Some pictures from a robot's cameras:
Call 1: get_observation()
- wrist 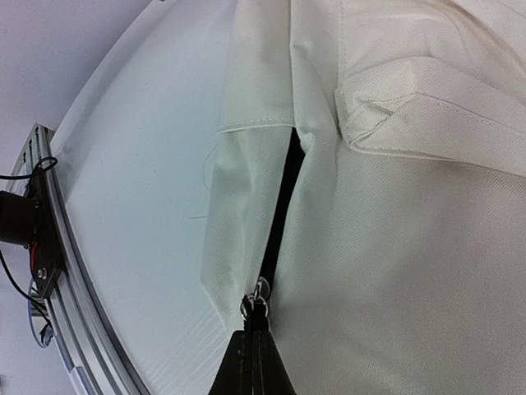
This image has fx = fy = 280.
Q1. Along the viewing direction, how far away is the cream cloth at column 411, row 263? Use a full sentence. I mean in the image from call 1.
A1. Measured from the camera, the cream cloth at column 411, row 263 is 12.0 cm away.

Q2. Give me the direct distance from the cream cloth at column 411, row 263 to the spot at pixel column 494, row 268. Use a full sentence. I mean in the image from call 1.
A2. distance from the cream cloth at column 411, row 263 to the spot at pixel column 494, row 268 is roughly 4.6 cm

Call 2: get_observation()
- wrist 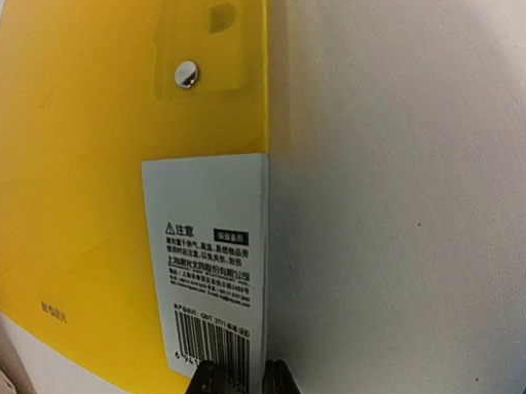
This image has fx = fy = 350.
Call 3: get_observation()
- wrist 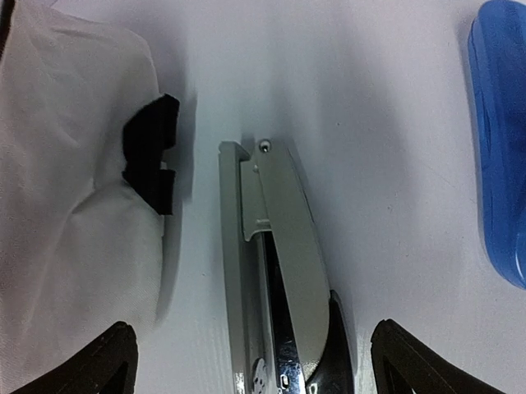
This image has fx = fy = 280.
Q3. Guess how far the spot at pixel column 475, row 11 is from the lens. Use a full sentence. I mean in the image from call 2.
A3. The camera depth at the spot at pixel column 475, row 11 is 7.2 cm.

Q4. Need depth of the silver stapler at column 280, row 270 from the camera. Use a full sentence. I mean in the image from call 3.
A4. The distance between the lens and the silver stapler at column 280, row 270 is 13.4 cm.

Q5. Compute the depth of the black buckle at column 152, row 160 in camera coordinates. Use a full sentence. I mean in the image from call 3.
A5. The camera depth at the black buckle at column 152, row 160 is 14.7 cm.

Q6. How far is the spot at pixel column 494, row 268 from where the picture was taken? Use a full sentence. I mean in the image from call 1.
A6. Relative to the camera, the spot at pixel column 494, row 268 sits at a depth of 10.2 cm.

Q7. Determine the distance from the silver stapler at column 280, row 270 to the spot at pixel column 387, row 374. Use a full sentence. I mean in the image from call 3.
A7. The real-world distance between the silver stapler at column 280, row 270 and the spot at pixel column 387, row 374 is approximately 7.0 cm.

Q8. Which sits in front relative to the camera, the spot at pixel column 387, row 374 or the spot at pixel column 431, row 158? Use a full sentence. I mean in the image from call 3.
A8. Of the spot at pixel column 387, row 374 and the spot at pixel column 431, row 158, the camera is closer to the spot at pixel column 387, row 374.

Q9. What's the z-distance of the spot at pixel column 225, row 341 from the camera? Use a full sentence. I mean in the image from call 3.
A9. Measured from the camera, the spot at pixel column 225, row 341 is 16.3 cm away.

